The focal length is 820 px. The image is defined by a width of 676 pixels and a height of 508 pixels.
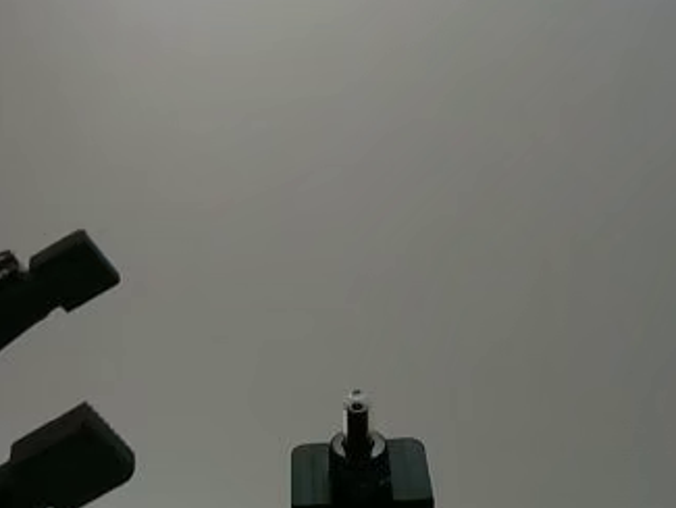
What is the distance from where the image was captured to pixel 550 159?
1.654 feet

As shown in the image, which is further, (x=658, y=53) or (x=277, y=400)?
(x=277, y=400)

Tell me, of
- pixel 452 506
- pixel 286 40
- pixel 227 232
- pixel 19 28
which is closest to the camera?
pixel 452 506

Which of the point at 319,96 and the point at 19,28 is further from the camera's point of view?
the point at 19,28

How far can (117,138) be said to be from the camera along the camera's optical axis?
74.7 centimetres

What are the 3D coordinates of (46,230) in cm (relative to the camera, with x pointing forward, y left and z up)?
(82.7, 29.4, 2.5)

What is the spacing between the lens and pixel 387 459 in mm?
161

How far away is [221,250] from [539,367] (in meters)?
0.288

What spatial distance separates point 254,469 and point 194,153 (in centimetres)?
26.9

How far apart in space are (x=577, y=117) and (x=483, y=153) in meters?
0.066

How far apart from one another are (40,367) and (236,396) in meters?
0.285

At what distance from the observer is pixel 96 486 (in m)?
0.172

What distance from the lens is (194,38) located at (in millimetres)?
677

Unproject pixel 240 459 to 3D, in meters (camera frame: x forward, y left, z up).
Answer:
(0.697, 0.082, -0.172)

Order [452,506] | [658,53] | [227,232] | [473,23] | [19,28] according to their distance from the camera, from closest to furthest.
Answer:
[658,53] < [473,23] < [452,506] < [227,232] < [19,28]

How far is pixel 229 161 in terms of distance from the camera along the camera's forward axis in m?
0.668

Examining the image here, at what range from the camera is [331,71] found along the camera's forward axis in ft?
1.961

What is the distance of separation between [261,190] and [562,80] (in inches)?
10.20

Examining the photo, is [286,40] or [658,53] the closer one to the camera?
[658,53]

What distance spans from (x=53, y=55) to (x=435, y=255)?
461 mm

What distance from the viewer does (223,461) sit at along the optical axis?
2.329 ft

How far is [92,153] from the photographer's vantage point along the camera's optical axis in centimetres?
77.1

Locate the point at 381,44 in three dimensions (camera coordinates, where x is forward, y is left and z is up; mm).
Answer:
(569, -31, 147)
